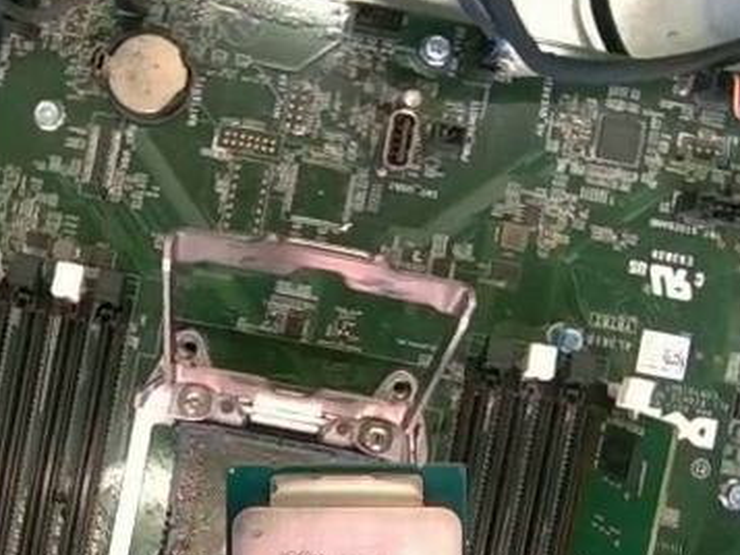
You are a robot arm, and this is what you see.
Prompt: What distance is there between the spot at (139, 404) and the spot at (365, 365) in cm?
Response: 5.8

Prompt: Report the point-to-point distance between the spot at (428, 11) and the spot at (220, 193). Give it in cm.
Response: 7.7

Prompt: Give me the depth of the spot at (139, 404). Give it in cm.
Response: 20.3

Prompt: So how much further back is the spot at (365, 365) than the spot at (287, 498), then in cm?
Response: 5.8

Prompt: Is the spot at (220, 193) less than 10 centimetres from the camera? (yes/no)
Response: No

